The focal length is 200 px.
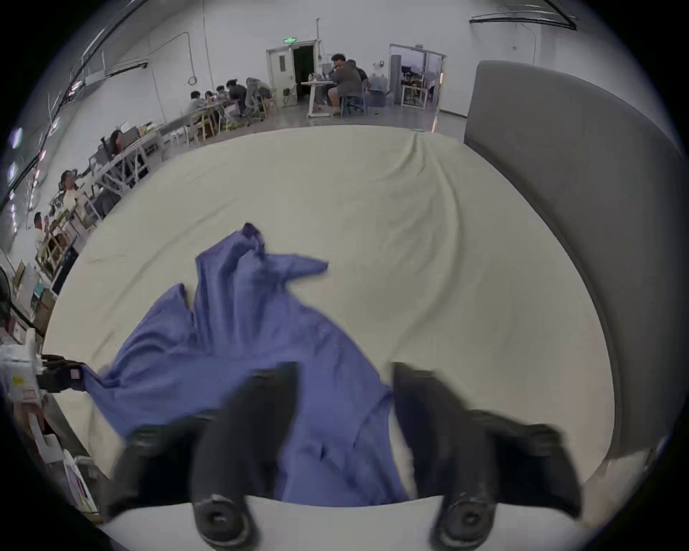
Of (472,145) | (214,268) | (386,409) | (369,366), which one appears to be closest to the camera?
(386,409)

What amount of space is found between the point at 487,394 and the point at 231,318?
364 mm

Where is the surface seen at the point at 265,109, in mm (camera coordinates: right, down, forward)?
(-1879, -3977, 3565)

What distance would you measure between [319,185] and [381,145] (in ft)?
1.272

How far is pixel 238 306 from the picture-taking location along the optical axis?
257 mm

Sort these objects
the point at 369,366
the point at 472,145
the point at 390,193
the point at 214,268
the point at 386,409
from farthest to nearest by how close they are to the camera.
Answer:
the point at 472,145 > the point at 390,193 > the point at 214,268 > the point at 369,366 > the point at 386,409

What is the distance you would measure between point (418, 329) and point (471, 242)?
228mm

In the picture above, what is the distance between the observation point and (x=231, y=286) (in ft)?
0.907

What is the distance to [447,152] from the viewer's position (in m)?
0.667

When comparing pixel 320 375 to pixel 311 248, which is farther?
pixel 311 248

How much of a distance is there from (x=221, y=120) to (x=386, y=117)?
142.62 inches

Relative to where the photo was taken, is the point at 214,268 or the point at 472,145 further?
the point at 472,145

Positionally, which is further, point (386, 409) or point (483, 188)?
point (483, 188)

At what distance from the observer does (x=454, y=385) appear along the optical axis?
20.7 centimetres

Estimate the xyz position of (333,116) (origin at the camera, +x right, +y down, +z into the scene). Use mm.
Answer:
(-219, -3099, 3193)

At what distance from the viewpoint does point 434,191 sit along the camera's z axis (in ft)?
1.496

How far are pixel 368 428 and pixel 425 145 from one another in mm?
927

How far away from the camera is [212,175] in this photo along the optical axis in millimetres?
570

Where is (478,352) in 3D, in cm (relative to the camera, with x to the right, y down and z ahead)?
(18.4, 10.5, 22.9)

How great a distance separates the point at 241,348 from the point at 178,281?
20.6 cm

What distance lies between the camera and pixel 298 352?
229mm

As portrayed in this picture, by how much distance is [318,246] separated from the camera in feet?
1.117

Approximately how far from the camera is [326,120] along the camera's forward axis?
9.941ft
